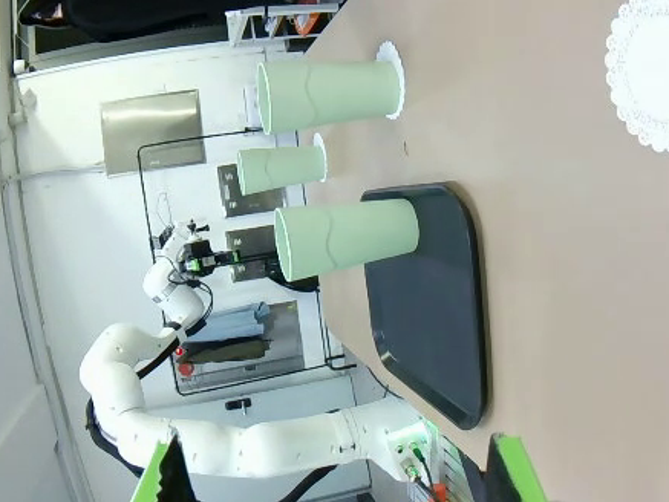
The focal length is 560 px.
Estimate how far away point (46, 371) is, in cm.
393.1
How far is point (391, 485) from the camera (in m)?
4.109
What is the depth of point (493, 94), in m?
0.438
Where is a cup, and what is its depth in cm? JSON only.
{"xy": [320, 239], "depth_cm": 60.5}
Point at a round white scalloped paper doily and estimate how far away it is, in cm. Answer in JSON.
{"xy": [668, 58], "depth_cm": 25.0}
